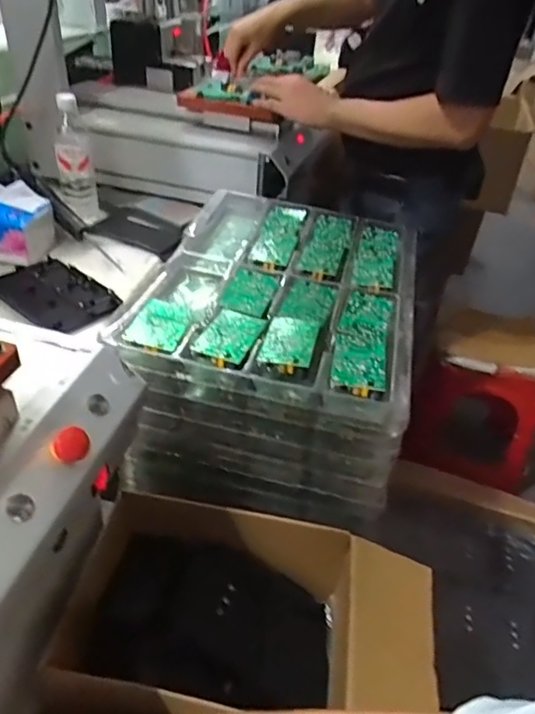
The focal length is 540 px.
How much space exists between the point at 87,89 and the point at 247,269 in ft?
2.19

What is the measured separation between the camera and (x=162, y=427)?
672 millimetres

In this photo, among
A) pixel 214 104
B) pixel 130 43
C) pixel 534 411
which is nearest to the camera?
pixel 214 104

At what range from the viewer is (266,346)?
0.63 m

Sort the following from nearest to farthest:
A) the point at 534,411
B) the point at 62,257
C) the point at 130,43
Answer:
1. the point at 62,257
2. the point at 130,43
3. the point at 534,411

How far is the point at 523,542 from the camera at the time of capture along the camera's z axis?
991 millimetres

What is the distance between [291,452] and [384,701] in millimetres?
278

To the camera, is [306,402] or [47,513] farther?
[306,402]

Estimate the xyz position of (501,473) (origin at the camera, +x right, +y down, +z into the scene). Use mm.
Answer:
(695, 344, 1601)

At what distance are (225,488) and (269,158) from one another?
587mm

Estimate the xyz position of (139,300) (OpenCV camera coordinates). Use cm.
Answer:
(-15.8, -7.0, 66.8)

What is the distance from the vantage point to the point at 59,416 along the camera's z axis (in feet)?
1.54

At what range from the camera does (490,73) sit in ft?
2.41

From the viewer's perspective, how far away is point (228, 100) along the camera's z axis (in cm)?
100.4

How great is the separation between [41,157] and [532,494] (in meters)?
1.58

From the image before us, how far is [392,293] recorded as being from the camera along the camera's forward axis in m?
0.74

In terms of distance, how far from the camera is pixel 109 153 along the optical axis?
990 millimetres

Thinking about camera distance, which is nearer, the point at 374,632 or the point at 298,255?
the point at 374,632

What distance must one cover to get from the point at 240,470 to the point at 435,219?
26.28 inches

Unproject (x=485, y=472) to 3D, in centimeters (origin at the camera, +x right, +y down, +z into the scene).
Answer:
(65.7, 34.8, 162.7)

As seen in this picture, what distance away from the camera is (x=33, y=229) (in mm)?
871

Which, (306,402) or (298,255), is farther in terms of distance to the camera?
(298,255)

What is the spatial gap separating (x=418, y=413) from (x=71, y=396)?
3.973 feet
